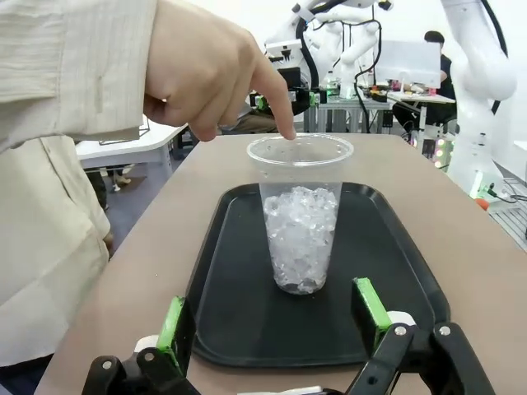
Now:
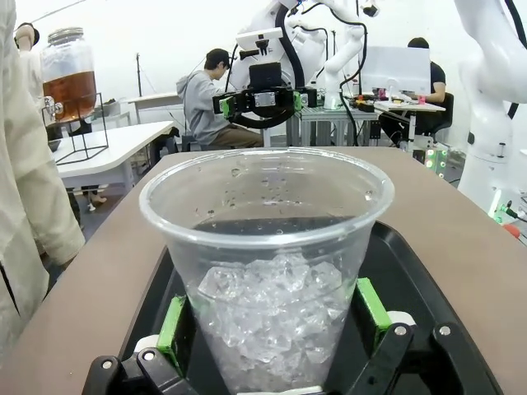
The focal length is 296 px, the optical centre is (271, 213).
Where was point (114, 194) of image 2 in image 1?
[137, 176]
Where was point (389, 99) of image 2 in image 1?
[400, 90]
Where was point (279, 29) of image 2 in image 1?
[299, 41]
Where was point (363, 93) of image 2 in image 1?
[377, 83]
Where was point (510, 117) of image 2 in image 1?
[493, 112]
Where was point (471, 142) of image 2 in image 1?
[457, 132]
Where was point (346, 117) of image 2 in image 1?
[359, 106]
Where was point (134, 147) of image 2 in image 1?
[173, 131]
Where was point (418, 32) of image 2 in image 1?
[433, 26]
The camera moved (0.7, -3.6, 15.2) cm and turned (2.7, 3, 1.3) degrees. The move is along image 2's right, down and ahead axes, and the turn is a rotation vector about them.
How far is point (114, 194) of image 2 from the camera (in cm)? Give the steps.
In image 1: (137, 176)
Lens distortion: too large to triangulate
Depth ≈ 264.2 cm
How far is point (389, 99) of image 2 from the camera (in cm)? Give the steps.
In image 1: (400, 90)
Lens distortion: too large to triangulate
Depth ≈ 221.0 cm
